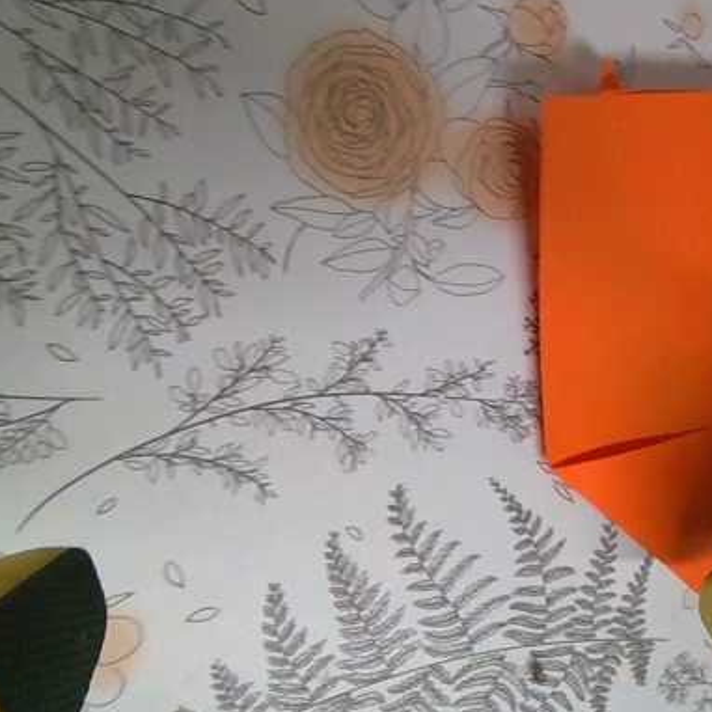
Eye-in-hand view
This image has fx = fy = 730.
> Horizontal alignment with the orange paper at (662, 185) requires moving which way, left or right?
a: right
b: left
a
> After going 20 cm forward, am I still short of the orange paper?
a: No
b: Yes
a
